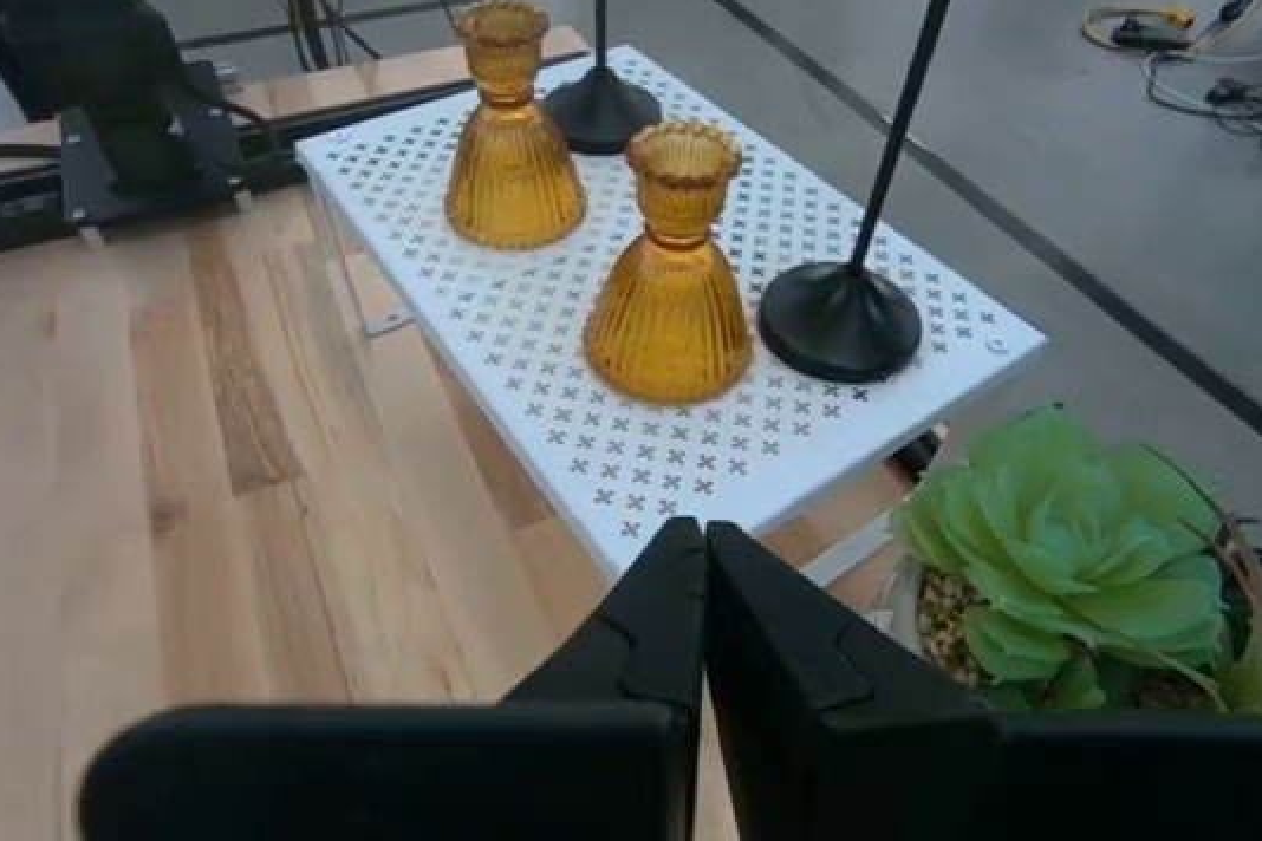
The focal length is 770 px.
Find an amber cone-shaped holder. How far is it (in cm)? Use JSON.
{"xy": [667, 329], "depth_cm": 28.6}
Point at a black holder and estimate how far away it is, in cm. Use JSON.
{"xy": [842, 322], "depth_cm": 30.9}
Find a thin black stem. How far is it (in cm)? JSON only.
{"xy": [925, 48], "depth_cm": 23.7}
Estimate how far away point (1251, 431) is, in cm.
162.2
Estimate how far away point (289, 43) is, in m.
2.549
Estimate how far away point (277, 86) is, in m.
0.699
